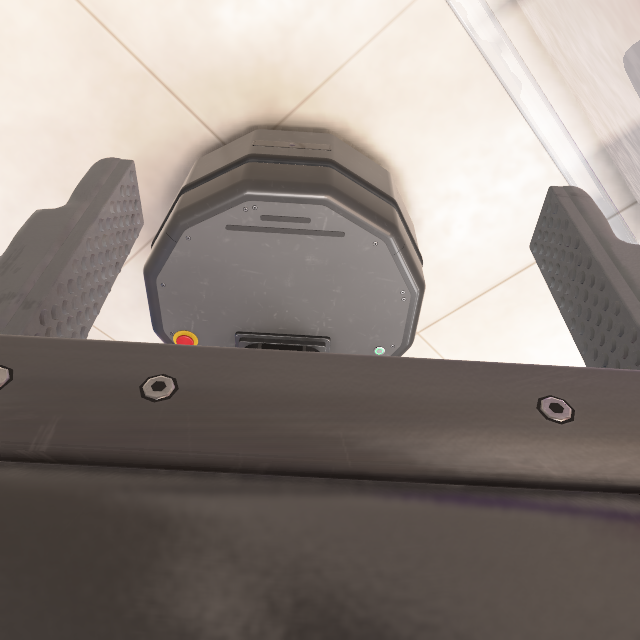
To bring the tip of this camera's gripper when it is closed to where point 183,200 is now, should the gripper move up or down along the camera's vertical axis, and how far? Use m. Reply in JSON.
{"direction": "up", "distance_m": 0.170}

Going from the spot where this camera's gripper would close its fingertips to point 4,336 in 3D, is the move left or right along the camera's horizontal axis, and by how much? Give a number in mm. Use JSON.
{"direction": "left", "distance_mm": 49}

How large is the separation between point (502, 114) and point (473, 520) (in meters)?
1.14

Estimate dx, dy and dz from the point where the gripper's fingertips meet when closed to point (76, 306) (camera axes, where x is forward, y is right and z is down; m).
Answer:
(-0.042, -0.056, 0.029)

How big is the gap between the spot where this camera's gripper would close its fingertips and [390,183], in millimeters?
952

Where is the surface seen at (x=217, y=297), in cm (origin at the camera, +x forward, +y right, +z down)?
(103.8, -18.5, -4.1)

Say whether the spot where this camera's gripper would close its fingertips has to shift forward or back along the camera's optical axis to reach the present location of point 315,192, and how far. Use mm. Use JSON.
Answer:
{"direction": "forward", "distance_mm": 748}

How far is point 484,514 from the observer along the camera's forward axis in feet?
0.20

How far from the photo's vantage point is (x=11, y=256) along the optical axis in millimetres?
115

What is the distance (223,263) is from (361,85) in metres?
0.41

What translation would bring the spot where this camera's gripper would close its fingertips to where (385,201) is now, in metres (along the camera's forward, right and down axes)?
(0.850, 0.109, -0.176)

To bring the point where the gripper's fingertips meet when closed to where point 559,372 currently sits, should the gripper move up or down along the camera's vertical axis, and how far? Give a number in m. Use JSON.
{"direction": "down", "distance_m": 0.039}

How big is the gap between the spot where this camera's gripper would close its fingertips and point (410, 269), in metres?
0.85

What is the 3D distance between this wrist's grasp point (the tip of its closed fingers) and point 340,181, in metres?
0.81

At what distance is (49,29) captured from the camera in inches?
39.42

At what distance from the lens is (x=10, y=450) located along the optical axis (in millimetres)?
64

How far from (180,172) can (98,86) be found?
210mm

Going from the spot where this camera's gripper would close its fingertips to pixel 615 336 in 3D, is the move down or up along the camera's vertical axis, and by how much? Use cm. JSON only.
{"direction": "down", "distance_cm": 3.6}

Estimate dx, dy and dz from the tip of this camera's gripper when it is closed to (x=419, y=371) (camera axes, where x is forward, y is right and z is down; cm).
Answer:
(-8.3, 0.8, 3.9)

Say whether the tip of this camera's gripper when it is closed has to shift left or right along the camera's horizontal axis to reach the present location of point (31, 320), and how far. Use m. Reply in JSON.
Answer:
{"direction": "left", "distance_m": 0.057}
